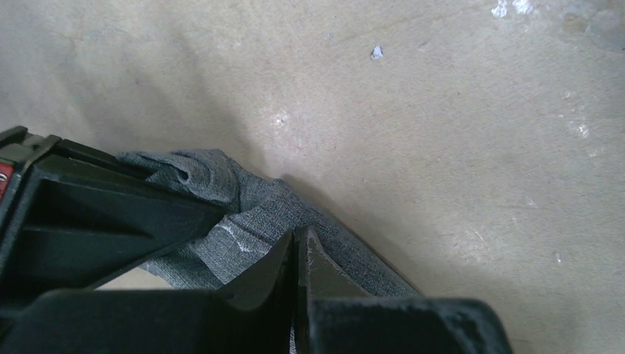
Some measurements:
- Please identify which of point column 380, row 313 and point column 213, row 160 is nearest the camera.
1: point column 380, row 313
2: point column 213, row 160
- 1
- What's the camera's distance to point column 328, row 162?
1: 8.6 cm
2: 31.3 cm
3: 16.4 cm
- 3
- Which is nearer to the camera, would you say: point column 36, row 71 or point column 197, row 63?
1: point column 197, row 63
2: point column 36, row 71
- 1
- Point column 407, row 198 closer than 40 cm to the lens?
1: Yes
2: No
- 1
